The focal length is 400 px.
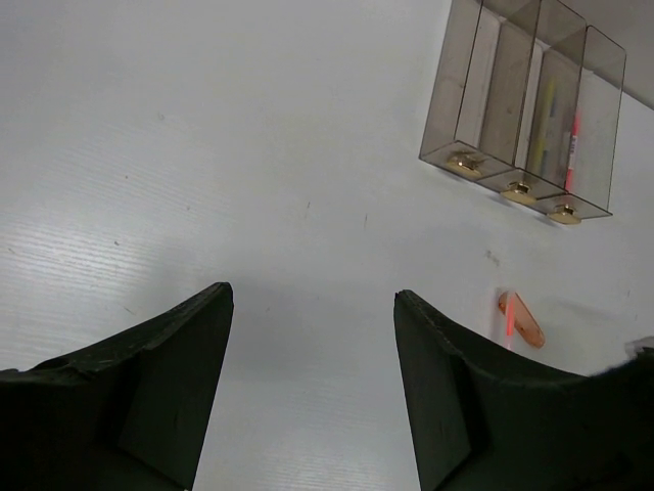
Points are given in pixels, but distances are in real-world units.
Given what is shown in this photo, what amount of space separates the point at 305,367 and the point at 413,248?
0.564ft

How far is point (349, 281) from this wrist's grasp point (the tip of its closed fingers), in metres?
0.260

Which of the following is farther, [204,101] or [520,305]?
[520,305]

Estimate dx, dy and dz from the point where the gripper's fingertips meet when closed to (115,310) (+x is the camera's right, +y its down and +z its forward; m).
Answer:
(-0.166, 0.033, 0.176)

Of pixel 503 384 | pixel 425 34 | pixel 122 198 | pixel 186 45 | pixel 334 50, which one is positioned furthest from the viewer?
pixel 425 34

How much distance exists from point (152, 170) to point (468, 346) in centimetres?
32.5

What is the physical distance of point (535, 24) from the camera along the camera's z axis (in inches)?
17.76

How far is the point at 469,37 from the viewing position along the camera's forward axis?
1.605 ft

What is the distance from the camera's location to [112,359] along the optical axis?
78 millimetres

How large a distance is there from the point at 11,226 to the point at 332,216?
0.267 m

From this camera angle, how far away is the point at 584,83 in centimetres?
56.0

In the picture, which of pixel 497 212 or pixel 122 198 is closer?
pixel 122 198

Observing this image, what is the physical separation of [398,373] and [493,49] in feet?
1.362

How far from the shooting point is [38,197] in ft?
1.017

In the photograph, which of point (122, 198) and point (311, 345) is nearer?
point (122, 198)

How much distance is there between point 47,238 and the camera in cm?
31.1

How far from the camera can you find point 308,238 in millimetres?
393

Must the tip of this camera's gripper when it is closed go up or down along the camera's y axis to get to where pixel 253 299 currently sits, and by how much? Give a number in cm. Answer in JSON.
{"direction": "down", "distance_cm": 2.9}

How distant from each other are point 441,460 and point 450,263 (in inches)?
15.33

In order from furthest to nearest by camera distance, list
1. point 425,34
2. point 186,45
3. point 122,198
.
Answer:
point 425,34, point 186,45, point 122,198

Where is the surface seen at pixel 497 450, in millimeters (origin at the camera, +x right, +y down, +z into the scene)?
(27, 32, 63)

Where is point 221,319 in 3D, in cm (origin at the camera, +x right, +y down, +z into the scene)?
(-3.7, 2.4, 13.9)

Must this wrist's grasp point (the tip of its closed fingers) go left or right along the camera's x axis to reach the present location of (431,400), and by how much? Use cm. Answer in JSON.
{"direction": "right", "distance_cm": 3.1}

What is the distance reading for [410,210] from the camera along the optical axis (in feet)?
1.447

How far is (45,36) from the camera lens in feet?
1.044

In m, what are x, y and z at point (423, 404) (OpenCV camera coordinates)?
(0.025, 0.040, 0.103)

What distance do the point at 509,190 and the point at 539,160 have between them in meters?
0.109
